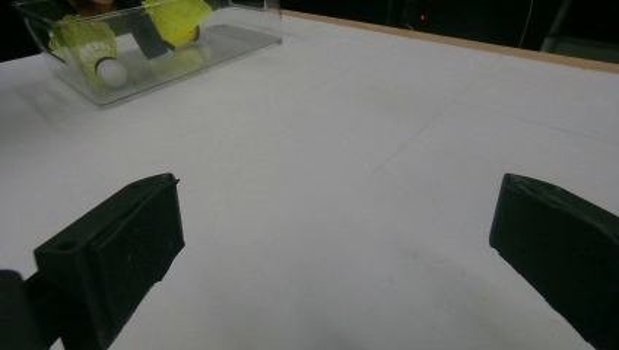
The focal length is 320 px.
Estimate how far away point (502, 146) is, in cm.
23.2
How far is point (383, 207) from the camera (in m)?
0.189
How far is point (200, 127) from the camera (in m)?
0.269
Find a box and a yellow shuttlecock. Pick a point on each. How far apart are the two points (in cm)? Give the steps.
Box: at (126, 50), depth: about 29.6 cm
Yellow shuttlecock: at (86, 37), depth: about 27.1 cm
Gap across the image: about 2.0 cm
Depth gap = 29.6 - 27.1 = 2.5 cm
Distance = sqrt(gap across the image^2 + depth gap^2) = sqrt(2.0^2 + 2.5^2) = 3.2 cm
